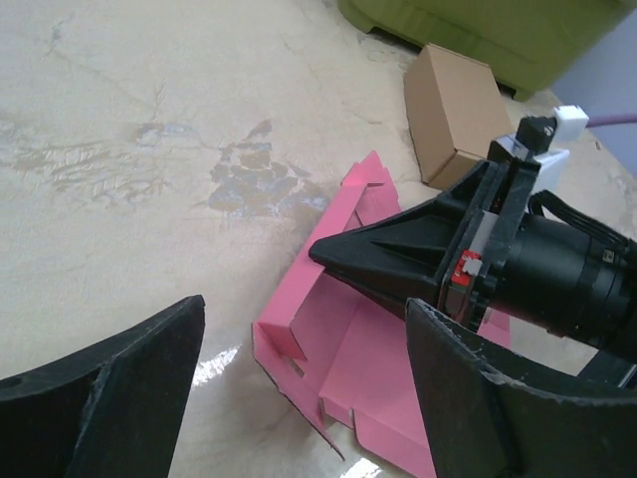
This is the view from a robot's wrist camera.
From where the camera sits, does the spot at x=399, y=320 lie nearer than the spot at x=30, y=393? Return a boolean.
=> False
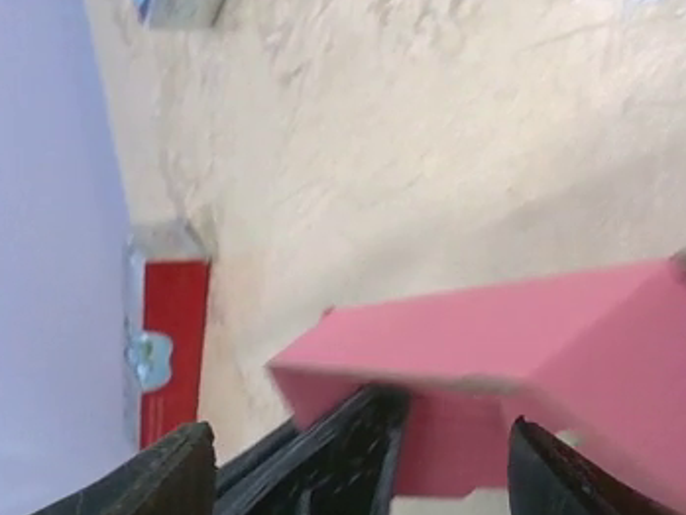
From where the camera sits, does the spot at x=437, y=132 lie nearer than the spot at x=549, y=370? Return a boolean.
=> False
